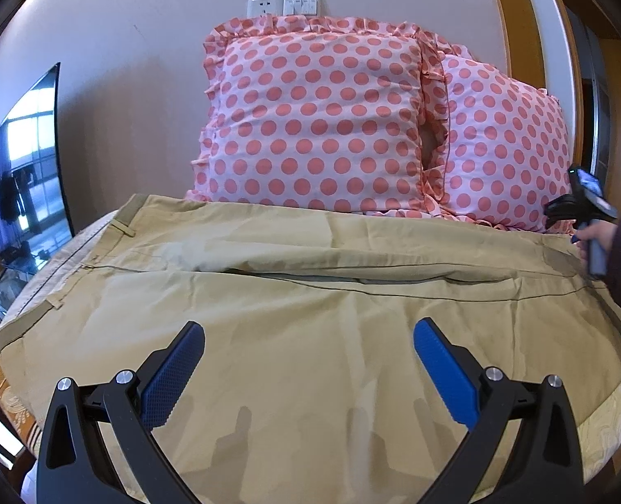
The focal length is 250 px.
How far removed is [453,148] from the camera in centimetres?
41.1

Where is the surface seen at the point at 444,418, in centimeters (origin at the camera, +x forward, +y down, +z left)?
(11.2, 10.0, -8.0)

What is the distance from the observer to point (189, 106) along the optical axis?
0.483m

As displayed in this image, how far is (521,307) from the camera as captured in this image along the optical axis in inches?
7.51

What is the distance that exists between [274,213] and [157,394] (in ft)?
1.174

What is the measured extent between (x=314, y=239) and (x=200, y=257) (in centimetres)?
15.0

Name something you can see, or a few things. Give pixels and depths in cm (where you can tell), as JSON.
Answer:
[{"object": "khaki pants", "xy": [310, 310], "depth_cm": 20.4}, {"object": "bed", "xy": [605, 412]}, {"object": "socket plate", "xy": [273, 6]}, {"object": "dark television screen", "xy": [23, 167]}]

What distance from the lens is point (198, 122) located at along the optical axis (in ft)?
1.640

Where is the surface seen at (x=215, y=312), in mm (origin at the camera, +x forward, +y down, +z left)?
(195, 50, 78)

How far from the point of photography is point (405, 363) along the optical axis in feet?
0.507

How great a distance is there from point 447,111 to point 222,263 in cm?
50.4

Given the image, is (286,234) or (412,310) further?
(286,234)

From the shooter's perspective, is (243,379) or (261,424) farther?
(243,379)

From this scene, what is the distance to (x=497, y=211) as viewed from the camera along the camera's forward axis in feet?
1.226

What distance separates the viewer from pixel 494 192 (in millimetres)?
365

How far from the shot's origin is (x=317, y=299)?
8.51 inches

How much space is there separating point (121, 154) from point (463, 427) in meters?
0.849

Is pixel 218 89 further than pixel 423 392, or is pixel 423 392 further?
pixel 218 89
